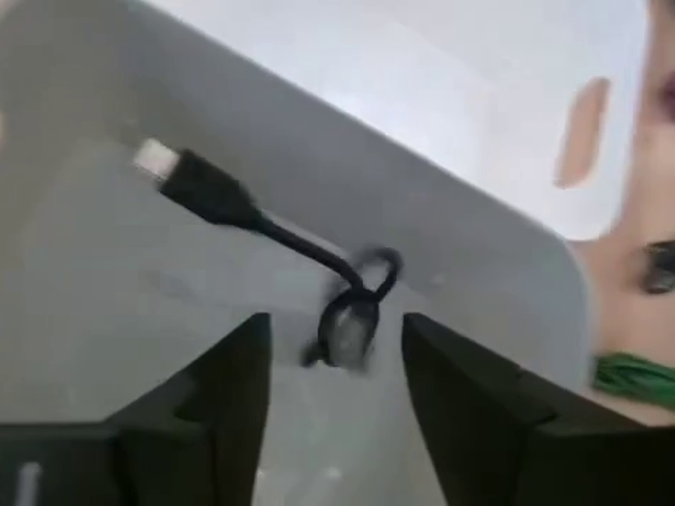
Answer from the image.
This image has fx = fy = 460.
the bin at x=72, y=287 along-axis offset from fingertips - 6.1 cm
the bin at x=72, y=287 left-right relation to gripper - left
